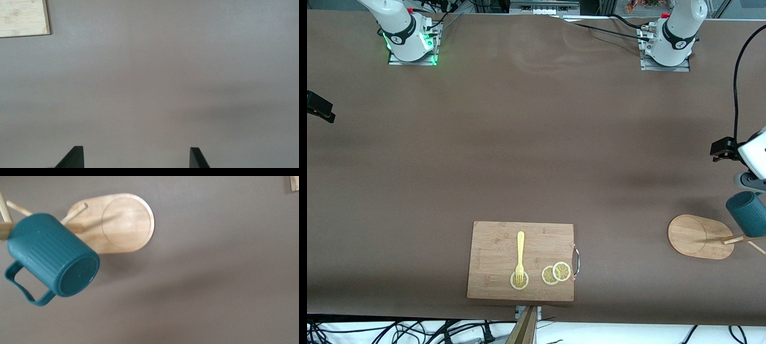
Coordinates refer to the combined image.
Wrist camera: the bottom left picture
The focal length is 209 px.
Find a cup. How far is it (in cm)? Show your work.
Location: (50, 257)
Edge pixels: (10, 233), (79, 291)
Size in the image = sqrt((79 - 10)^2 + (291 - 233)^2) = 90 px
Real size: about 11.7 cm
Depth = focal length * real size / size in the image = 209 * 11.7 / 90 = 27.2 cm
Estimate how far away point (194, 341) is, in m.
0.565
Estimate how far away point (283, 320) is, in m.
0.533
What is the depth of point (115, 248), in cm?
51.5
